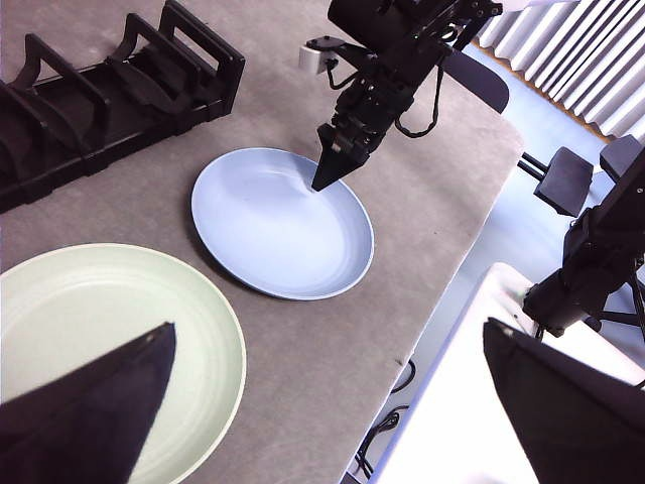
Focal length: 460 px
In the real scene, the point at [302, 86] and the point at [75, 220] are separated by 38.9 centimetres, point to point.
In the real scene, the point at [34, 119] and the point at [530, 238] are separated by 196.0 centimetres, point to point.
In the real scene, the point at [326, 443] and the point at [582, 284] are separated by 33.0 centimetres, point to point.
